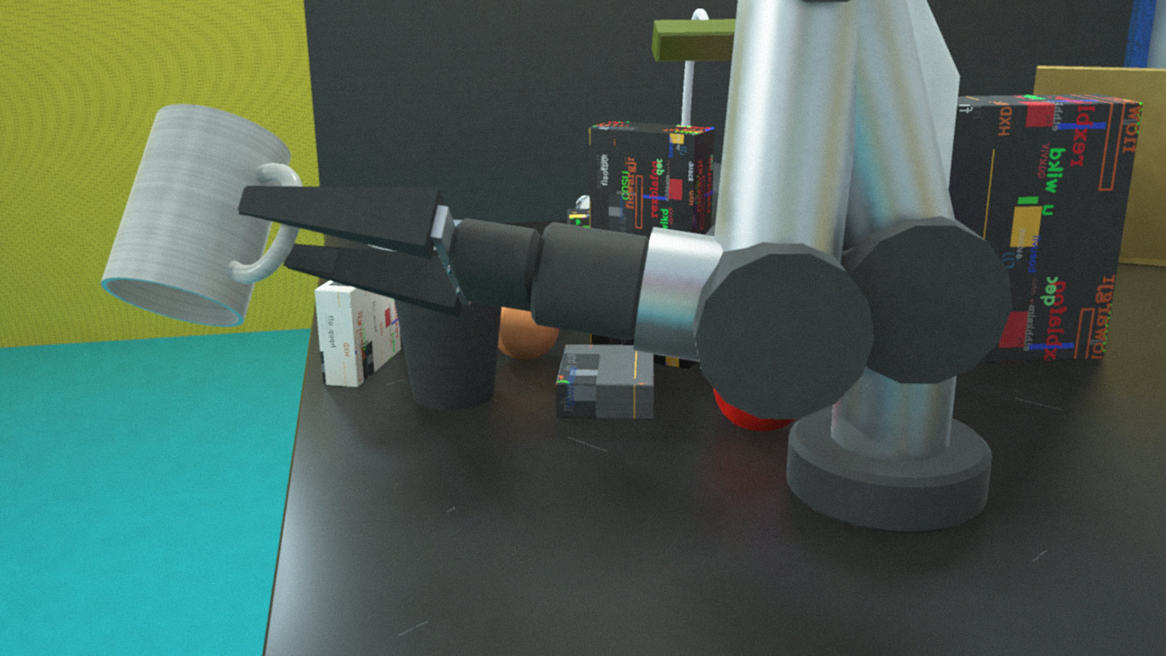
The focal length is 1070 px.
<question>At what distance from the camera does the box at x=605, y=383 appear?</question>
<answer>about 0.758m</answer>
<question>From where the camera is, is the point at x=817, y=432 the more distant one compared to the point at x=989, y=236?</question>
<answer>no</answer>
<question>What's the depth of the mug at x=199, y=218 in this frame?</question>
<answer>about 0.578m</answer>
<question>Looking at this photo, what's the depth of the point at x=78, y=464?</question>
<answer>about 2.543m</answer>
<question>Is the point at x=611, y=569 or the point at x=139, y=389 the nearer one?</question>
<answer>the point at x=611, y=569</answer>
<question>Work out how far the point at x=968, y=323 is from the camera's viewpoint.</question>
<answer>about 0.573m</answer>
